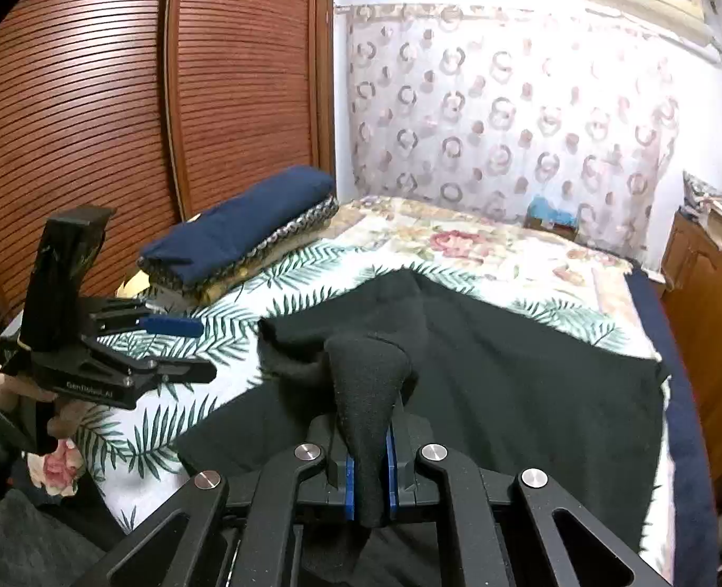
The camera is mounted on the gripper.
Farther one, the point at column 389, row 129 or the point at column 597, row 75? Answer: point at column 389, row 129
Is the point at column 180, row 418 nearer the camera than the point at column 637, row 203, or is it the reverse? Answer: point at column 180, row 418
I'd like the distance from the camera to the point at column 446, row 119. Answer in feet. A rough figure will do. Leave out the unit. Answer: 6
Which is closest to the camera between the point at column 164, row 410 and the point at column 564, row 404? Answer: point at column 564, row 404
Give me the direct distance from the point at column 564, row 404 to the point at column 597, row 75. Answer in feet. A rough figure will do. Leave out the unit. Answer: 7
